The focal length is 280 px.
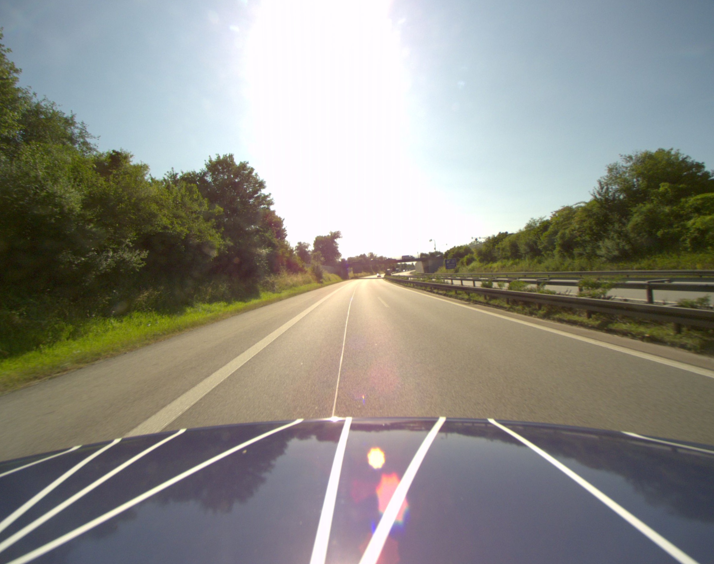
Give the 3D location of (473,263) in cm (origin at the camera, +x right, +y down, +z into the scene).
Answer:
(2431, -392, 5870)

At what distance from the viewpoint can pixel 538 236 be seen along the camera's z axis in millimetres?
38385

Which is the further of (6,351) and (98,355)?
(6,351)

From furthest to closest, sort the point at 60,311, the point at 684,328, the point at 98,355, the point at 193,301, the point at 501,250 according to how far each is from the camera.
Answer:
the point at 501,250 → the point at 193,301 → the point at 60,311 → the point at 98,355 → the point at 684,328

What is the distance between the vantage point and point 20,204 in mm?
8045

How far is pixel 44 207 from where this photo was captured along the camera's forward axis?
25.9ft

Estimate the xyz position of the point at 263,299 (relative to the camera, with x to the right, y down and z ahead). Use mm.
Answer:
(-7444, 1389, 21620)

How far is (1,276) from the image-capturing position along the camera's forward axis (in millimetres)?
8859

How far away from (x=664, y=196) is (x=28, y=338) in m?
38.3

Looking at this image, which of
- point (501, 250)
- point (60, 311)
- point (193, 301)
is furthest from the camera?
point (501, 250)

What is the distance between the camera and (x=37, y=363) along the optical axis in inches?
238

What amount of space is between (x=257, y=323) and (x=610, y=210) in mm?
33746

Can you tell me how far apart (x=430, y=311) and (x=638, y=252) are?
23.4m

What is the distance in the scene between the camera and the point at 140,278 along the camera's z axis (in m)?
13.4

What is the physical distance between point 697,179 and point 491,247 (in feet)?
95.4

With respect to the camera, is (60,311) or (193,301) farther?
(193,301)

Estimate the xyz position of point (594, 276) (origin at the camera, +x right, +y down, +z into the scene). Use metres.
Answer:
(18.69, -0.46, 22.40)

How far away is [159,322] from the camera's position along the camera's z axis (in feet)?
36.7

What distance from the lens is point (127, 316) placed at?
1050 centimetres

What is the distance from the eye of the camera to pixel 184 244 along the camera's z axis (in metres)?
15.3

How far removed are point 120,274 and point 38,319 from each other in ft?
9.66

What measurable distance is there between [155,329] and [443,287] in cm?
1602
